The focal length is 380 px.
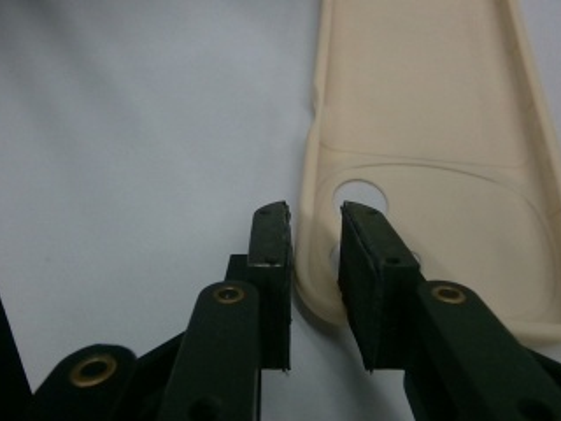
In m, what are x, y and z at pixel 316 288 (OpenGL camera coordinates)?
(0.009, -0.019, -0.092)

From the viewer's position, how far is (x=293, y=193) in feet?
0.36

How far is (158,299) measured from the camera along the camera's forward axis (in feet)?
0.36

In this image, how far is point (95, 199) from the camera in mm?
125

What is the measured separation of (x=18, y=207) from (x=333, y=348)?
10.9 cm

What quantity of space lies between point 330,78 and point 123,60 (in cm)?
8.5

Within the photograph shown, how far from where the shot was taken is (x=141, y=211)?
12.2cm

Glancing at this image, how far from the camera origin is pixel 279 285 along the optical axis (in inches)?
2.86

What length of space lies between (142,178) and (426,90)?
4.18 inches

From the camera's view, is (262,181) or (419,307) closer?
(419,307)

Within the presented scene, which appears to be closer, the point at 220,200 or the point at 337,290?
the point at 337,290

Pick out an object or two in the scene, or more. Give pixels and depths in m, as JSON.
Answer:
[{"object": "phone case", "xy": [437, 132], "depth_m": 0.125}]

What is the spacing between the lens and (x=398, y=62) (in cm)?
15.1

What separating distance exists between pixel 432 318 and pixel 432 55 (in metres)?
0.13

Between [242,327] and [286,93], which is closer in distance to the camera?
[242,327]

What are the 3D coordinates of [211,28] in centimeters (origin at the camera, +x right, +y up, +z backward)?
(-3.0, 7.9, -16.5)

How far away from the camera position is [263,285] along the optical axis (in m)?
0.07

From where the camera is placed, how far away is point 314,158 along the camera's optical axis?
11.2 cm
